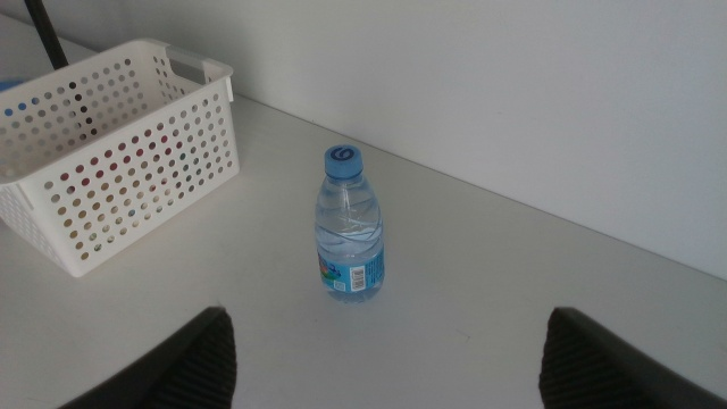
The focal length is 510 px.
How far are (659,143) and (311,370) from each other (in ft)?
1.26

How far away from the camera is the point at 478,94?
1.887ft

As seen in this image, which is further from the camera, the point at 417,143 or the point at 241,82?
the point at 241,82

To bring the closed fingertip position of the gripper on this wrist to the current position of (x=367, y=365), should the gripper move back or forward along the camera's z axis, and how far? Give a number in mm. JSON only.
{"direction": "forward", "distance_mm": 339}

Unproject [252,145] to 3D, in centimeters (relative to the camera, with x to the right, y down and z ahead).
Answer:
(-15.9, -8.2, 74.0)

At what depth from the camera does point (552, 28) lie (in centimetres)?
48.5

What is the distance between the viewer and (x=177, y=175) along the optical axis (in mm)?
597

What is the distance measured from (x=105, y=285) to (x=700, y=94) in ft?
1.95

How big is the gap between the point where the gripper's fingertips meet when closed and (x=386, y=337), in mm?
372

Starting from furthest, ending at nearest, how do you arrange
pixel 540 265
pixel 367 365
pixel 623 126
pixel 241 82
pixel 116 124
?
1. pixel 241 82
2. pixel 116 124
3. pixel 540 265
4. pixel 623 126
5. pixel 367 365

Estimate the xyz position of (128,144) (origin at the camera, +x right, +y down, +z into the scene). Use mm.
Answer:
(-236, -59, 521)

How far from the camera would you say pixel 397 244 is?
0.57 metres

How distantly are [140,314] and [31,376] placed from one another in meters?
0.10

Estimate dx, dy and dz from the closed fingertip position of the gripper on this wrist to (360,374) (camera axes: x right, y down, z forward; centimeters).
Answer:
(-0.9, 11.8, 33.2)

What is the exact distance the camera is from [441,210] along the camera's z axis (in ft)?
2.02

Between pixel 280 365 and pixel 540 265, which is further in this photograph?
pixel 540 265

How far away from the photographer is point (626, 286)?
20.51 inches

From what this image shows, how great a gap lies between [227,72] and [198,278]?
241 millimetres

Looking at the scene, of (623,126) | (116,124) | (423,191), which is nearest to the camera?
(623,126)

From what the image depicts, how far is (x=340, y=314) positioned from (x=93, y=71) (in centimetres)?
43.9

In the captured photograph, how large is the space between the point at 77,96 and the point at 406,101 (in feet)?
1.34

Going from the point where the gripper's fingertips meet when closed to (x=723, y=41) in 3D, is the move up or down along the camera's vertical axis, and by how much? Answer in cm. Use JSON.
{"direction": "up", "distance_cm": 16.1}

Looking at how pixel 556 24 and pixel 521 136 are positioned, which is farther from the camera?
pixel 521 136

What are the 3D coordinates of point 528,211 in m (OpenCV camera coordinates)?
(0.197, 0.010, 0.614)

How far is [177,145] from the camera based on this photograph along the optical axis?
57.7 centimetres

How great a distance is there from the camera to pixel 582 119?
20.47 inches

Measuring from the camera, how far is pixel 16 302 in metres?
0.53
